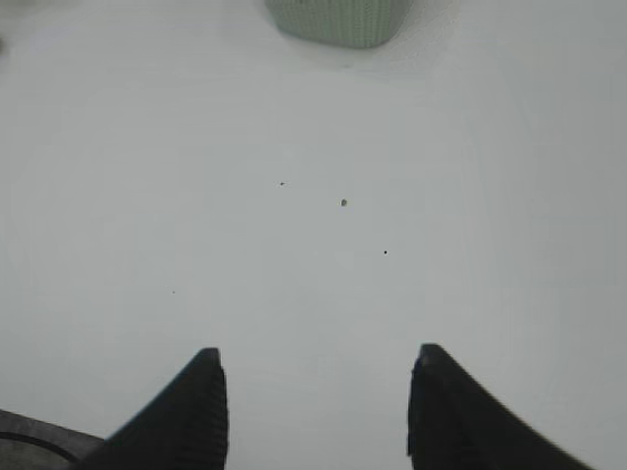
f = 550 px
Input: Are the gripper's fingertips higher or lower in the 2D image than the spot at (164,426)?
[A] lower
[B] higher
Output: B
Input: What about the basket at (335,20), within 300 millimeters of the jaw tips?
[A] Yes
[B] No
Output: B
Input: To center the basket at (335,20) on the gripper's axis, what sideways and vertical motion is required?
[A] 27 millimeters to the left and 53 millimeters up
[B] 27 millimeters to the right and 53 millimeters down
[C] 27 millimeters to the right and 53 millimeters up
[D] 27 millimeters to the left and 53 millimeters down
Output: C
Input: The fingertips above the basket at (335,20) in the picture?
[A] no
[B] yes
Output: A
